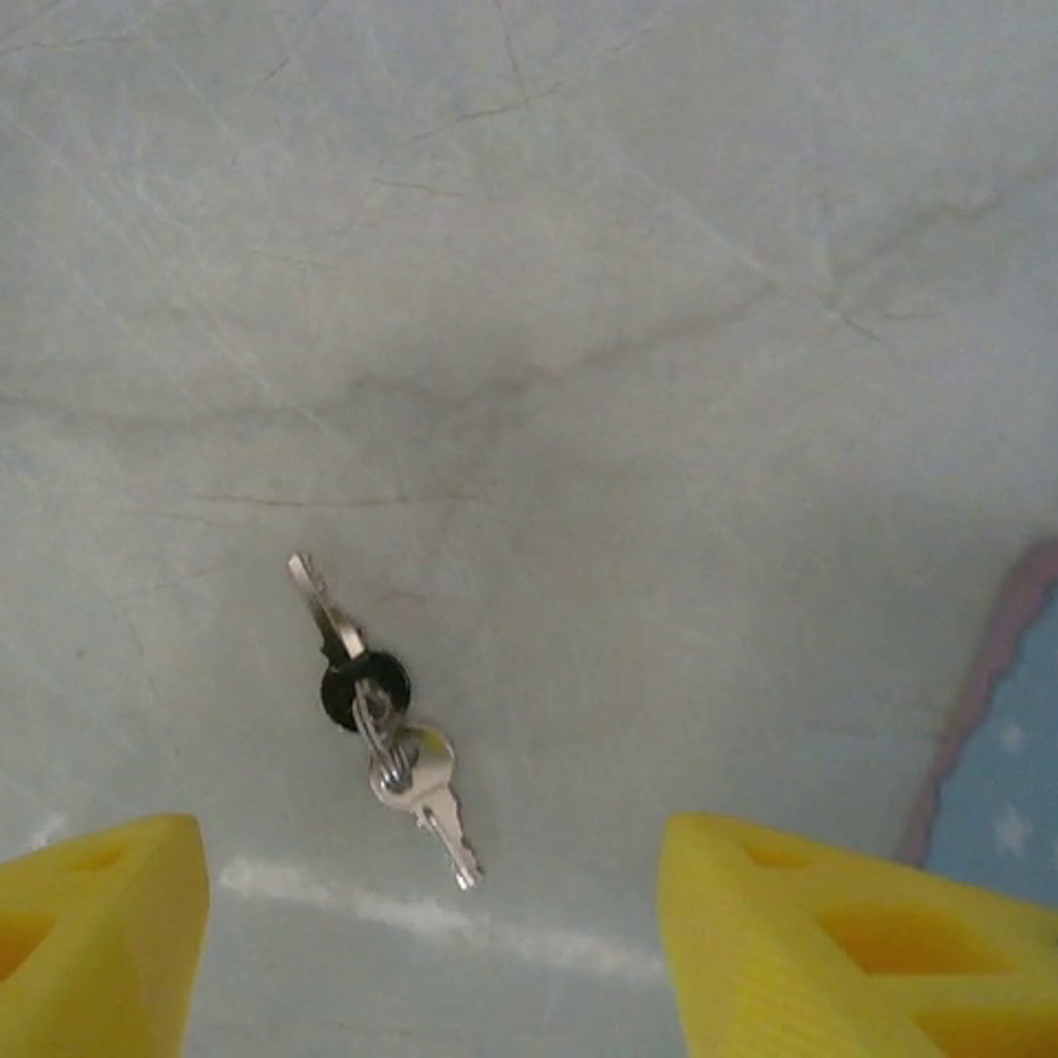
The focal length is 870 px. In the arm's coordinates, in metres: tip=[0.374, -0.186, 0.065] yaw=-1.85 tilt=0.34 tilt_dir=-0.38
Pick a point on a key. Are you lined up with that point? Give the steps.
Key: at (428, 799)
Going straight down, the gripper lands at: (418, 721)
Offset right in the picture ≈ 0.002 m
Offset up in the picture ≈ -0.013 m
Picture right, in the arm's axes = (cos(yaw), sin(yaw)) = (cos(-1.85), sin(-1.85)) = (-0.276, -0.961)
Picture up, in the arm's axes = (-sin(yaw), cos(yaw)) = (0.961, -0.276)
Move = offset right × picture right + offset up × picture up = 0.002 × (-0.276, -0.961) + (-0.013) × (0.961, -0.276) = (-0.013, 0.002) m
Target = tip + move = (0.374, -0.186) + (-0.013, 0.002) = (0.361, -0.184) m
Distance to move = √((-0.013)² + 0.002²) = 0.013 m
Lined up (within 0.02 m)? 0.013 < 0.02, so yes
